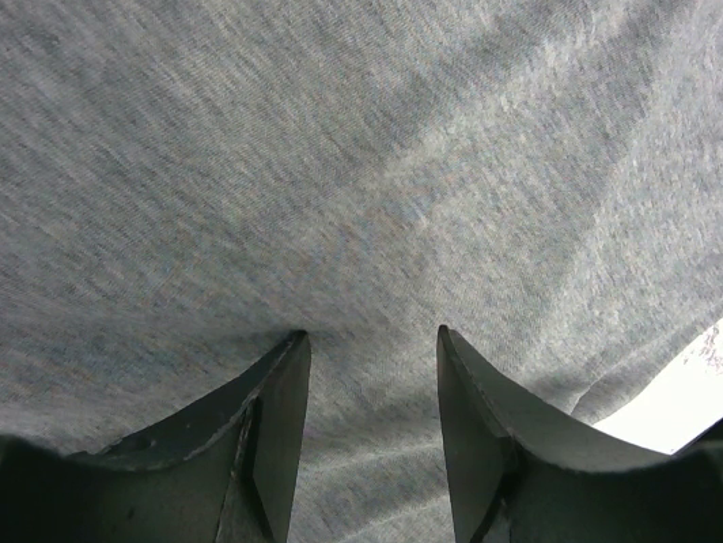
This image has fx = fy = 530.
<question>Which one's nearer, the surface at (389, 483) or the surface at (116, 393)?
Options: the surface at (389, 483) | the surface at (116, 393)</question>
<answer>the surface at (116, 393)</answer>
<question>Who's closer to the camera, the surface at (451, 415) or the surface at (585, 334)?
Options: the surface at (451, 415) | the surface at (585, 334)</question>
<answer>the surface at (451, 415)</answer>
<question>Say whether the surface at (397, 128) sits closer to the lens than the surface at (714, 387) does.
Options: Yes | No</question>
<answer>Yes</answer>
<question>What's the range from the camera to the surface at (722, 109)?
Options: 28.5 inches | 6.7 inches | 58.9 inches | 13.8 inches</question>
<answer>6.7 inches</answer>
